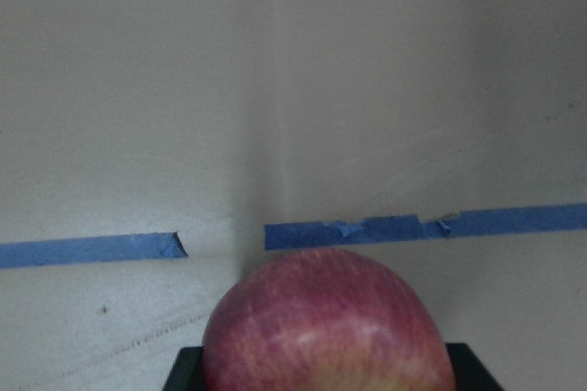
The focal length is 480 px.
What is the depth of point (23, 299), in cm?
19.2
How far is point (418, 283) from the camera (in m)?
0.188
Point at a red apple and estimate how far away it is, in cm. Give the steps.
Pixel: (323, 348)
Edge pixels: (203, 344), (443, 344)
Size in the image = 443 - 203 = 240 px
Real size ≈ 6.9 cm
Depth = focal length * real size / size in the image = 480 * 6.9 / 240 = 13.8 cm
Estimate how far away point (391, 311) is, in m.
0.136
